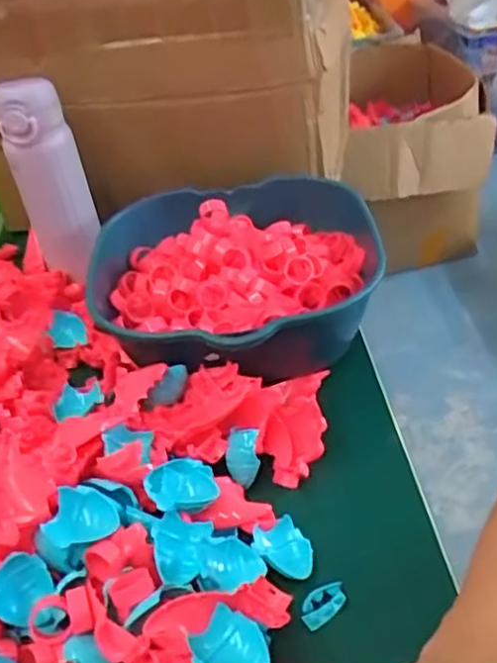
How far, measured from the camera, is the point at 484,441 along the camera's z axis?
4.530ft

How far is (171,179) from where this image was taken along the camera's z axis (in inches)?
33.68

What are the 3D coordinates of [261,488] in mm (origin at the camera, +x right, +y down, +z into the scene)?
(10, 116, 504)

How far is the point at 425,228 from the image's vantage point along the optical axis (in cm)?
185.1

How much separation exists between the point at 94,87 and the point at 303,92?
217 millimetres

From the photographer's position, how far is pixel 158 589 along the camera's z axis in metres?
0.388

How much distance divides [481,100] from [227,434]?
1522 millimetres

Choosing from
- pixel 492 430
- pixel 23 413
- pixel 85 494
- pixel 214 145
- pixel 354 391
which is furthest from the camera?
pixel 492 430

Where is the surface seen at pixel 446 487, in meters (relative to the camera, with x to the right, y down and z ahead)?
(0.391, 0.308, 1.338)

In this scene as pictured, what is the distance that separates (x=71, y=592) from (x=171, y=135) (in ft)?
1.742

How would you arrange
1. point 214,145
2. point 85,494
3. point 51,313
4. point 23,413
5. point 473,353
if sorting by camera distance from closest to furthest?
1. point 85,494
2. point 23,413
3. point 51,313
4. point 214,145
5. point 473,353

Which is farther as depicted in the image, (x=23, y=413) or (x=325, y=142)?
(x=325, y=142)

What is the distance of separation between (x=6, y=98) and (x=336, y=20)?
390 millimetres

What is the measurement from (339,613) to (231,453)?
137mm

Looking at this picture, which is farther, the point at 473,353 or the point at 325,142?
the point at 473,353

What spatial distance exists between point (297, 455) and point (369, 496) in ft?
0.204

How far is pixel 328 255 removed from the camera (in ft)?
2.093

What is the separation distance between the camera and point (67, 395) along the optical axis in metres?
0.558

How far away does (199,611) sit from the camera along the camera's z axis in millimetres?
380

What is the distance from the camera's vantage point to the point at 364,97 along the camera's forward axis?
6.548 ft

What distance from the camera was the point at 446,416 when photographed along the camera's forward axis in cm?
151.1

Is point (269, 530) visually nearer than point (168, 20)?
Yes

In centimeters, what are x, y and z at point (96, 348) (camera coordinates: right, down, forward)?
(-13.3, 1.5, 60.4)
